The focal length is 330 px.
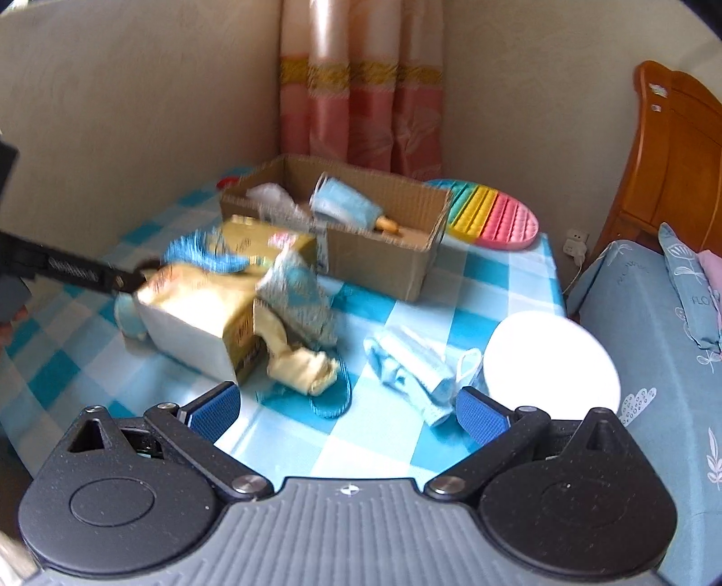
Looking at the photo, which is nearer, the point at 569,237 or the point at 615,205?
the point at 615,205

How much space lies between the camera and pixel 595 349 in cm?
18.4

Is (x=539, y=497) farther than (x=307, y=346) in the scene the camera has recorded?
No

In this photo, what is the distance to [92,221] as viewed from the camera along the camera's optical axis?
335 mm

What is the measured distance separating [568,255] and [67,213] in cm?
139.5

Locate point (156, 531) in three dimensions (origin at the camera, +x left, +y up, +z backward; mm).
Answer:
(31, -36, -39)

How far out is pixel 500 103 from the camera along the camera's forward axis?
85.5cm

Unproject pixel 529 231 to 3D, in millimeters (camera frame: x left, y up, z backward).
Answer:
(-265, 114, -431)

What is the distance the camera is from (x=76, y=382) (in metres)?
0.219

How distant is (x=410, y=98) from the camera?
2.259ft

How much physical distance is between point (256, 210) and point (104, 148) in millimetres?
248

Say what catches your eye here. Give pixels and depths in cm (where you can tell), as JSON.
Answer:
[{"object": "cardboard box", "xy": [384, 266], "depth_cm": 29.4}, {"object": "rainbow pop-it mat", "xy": [492, 214], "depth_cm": 45.4}, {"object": "wooden headboard", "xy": [677, 149]}, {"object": "white plate", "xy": [551, 361], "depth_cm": 17.7}, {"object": "blue face mask", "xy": [415, 368], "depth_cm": 21.4}]

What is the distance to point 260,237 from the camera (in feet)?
0.908

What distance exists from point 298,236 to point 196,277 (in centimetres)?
9.4

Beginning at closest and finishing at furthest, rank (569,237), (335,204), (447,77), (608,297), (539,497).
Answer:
(539,497) < (335,204) < (608,297) < (447,77) < (569,237)

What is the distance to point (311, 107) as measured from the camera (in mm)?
534

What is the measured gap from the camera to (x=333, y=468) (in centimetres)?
19.6

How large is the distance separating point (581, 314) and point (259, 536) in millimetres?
1125
